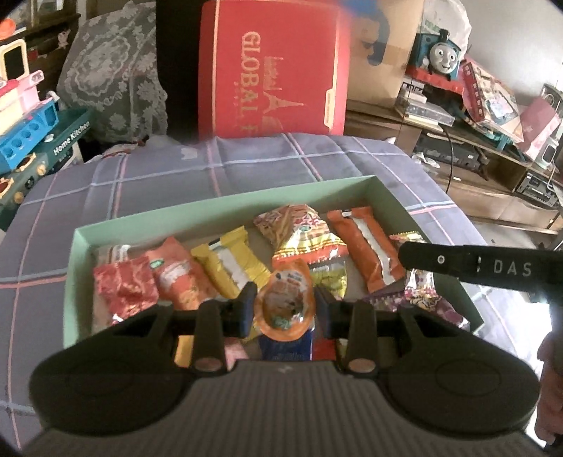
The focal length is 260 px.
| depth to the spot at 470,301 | 8.3 inches. |
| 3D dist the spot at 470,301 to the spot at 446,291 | 1.3 inches. |
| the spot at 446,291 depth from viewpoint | 9.5 inches. |
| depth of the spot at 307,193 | 12.0 inches. |
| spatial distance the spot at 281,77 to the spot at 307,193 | 13.3 inches. |
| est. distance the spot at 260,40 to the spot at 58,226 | 19.9 inches. |
